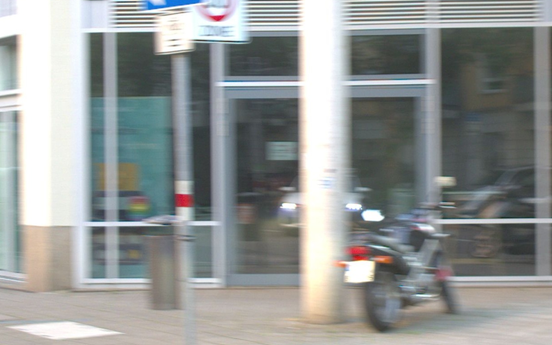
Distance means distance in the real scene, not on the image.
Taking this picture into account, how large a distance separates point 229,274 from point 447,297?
3743 mm

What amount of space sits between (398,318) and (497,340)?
91cm

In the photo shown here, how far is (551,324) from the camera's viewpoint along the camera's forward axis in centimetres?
1489

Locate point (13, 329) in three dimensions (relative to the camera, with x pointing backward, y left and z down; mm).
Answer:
(-15013, 2559, 1522)

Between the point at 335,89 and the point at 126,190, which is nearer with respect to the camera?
the point at 335,89

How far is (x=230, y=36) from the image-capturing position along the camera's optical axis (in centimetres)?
1229

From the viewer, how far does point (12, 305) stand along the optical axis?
1722 centimetres

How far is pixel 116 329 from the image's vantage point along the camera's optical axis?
48.6ft

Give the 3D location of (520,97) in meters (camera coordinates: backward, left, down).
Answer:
(-27.19, -4.30, -1.30)

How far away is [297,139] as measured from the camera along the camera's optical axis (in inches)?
706

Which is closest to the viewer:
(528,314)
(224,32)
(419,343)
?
(224,32)

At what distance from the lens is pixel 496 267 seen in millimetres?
18311

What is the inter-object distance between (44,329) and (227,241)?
3437mm

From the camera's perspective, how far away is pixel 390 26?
17857mm

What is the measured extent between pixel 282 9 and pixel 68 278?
399cm

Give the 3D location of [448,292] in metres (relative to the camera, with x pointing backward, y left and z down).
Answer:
(-14.68, -1.64, 1.14)

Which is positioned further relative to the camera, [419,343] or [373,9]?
[373,9]

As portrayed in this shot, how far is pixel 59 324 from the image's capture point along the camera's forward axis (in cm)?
1536

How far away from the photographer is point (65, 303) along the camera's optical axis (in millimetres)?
17148

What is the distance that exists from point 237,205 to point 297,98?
142 cm

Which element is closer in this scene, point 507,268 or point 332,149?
point 332,149

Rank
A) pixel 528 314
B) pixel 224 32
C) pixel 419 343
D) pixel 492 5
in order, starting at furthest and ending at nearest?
1. pixel 492 5
2. pixel 528 314
3. pixel 419 343
4. pixel 224 32

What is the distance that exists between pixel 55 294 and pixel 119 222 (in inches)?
44.8
